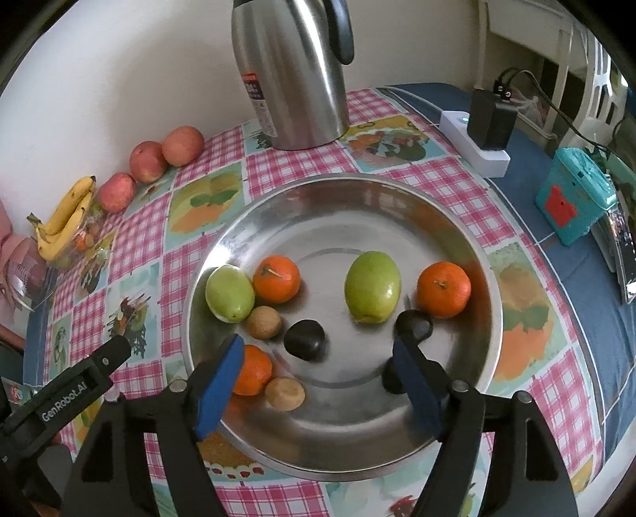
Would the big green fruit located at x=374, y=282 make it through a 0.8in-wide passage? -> no
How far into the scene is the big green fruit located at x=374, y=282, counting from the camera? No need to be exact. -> 0.15m, roughly.
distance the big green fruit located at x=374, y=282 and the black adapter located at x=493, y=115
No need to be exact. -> I'd say 0.22m.
